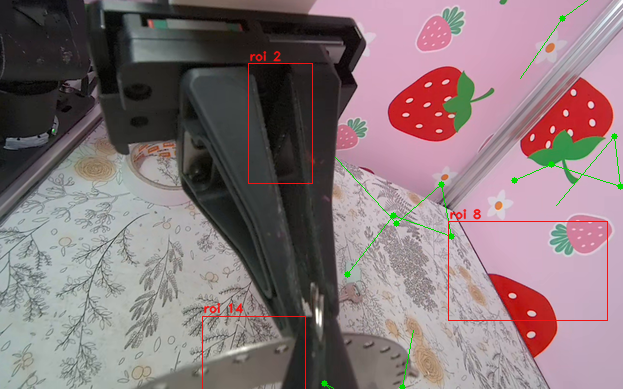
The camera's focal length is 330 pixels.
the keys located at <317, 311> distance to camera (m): 0.102
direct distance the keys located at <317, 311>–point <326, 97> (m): 0.066
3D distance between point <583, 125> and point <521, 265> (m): 0.276
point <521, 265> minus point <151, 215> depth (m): 0.268
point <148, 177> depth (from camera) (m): 0.407
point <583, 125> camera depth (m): 0.600
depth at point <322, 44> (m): 0.130
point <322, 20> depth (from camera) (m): 0.129
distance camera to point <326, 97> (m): 0.115
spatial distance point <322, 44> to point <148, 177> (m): 0.346
